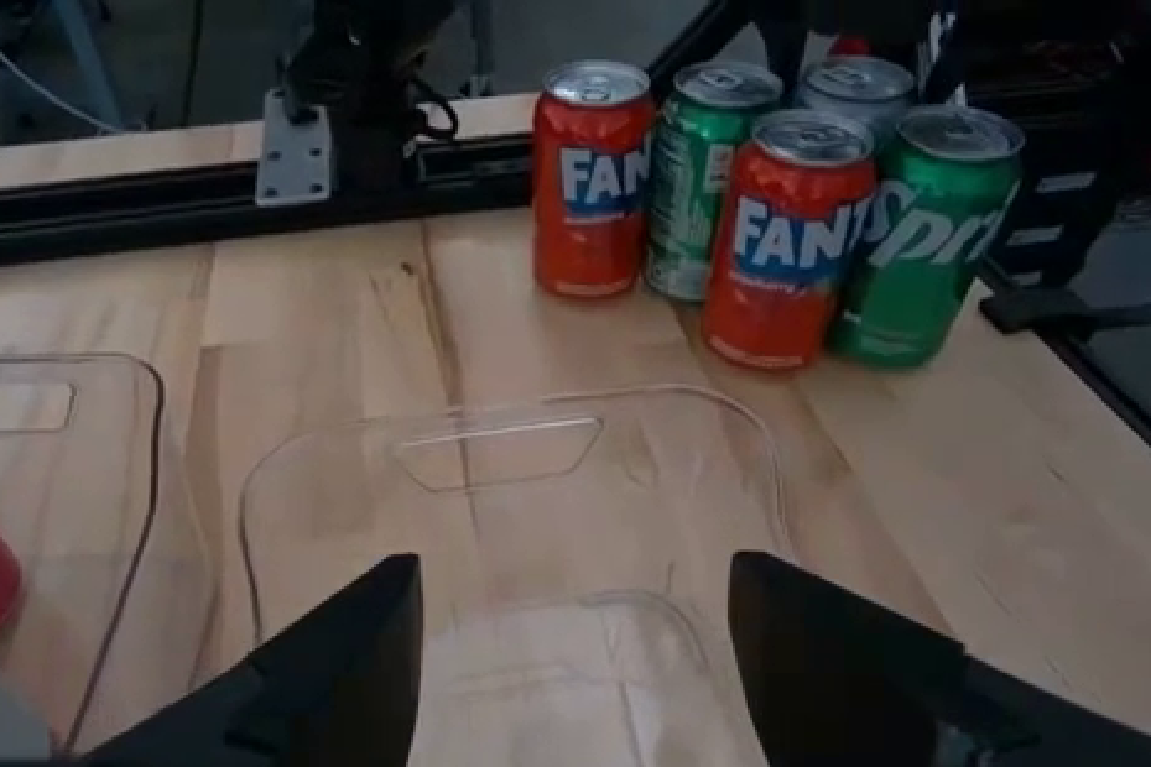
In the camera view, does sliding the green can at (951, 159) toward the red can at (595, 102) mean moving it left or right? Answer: Left
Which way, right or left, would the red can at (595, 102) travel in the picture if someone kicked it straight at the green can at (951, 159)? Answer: Right
